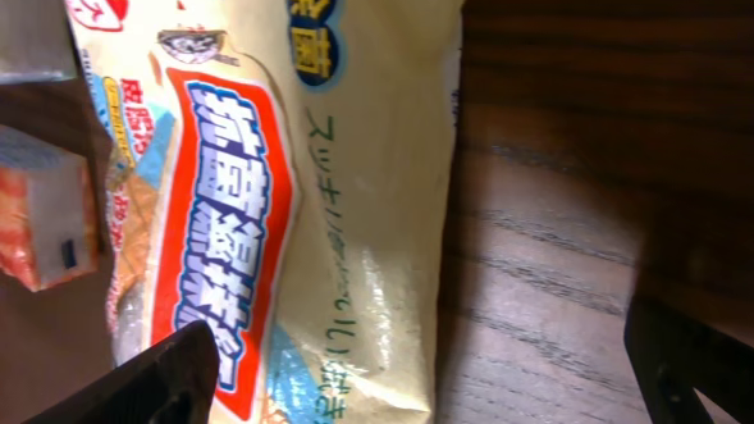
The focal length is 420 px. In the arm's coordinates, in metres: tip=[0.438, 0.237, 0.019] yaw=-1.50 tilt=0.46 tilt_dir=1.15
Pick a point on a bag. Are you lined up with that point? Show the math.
Bag: at (272, 73)
Where the gripper would land: (405, 344)
Error right in the image ≈ -0.021 m
Error up in the image ≈ 0.060 m
Image right, in the arm's axes = (cos(yaw), sin(yaw)) = (cos(-1.50), sin(-1.50)) = (0.071, -0.997)
Image up, in the arm's axes = (-sin(yaw), cos(yaw)) = (0.997, 0.071)
Move = error right * image right + error up * image up = -0.021 * (0.071, -0.997) + 0.060 * (0.997, 0.071) = (0.058, 0.025) m
Goal = tip + move = (0.438, 0.237) + (0.058, 0.025) = (0.496, 0.262) m
Distance to move = sqrt(0.058^2 + 0.025^2) = 0.063 m
Lined up (within 0.02 m)? 0.063 >= 0.02, so no
